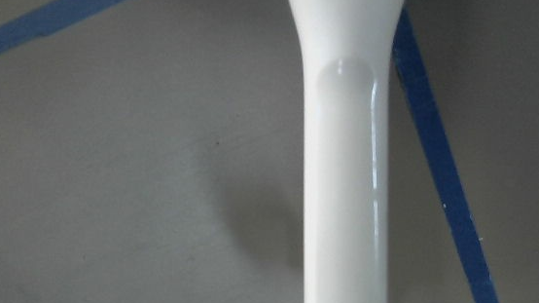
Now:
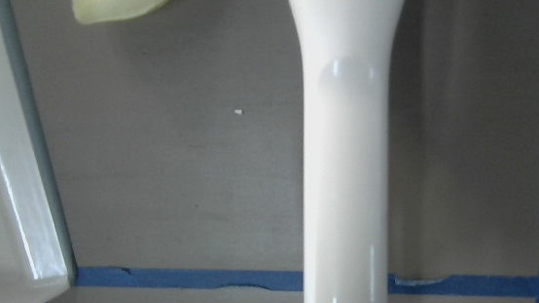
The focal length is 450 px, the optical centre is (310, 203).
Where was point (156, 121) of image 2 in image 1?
out of view
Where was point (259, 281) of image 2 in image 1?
[25, 27]
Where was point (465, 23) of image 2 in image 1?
out of view
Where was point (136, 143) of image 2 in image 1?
out of view
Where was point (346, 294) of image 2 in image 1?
moved
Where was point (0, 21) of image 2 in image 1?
out of view
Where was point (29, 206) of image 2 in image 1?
out of view
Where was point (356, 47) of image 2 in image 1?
moved
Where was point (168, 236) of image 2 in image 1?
out of view
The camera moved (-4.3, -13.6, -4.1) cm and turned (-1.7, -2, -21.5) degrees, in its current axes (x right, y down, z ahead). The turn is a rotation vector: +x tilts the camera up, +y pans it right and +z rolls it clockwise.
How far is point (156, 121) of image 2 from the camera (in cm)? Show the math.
Same point in image 1: out of view, so can't triangulate
Depth by eye ≈ 18.6 cm
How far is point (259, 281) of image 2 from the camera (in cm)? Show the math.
Same point in image 1: (25, 27)
Lens distortion: small
Without the rotation = (25, 27) rotated by (1.7, 2, 21.5) degrees = (128, -74)
Parallax in y = -74 - 281 = -355 px
Pixels from centre = -74 - 203 = -277 px
Depth = (focal length × move down - pixels from centre × move ahead) / parallax = (450 × (-13.6) - (-277) × (-4.1)) / (-355) = (-6120 - 1135.7) / (-355) = -7255.7 / (-355) = 20.4 cm
